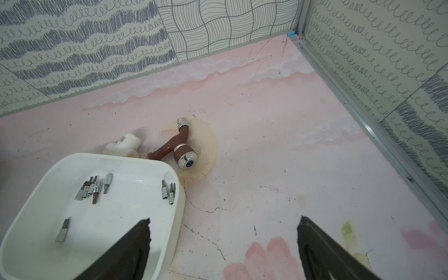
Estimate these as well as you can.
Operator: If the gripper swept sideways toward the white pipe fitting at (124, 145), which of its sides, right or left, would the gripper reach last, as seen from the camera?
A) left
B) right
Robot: A
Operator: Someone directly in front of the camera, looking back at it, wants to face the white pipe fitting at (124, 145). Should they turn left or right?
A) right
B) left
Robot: A
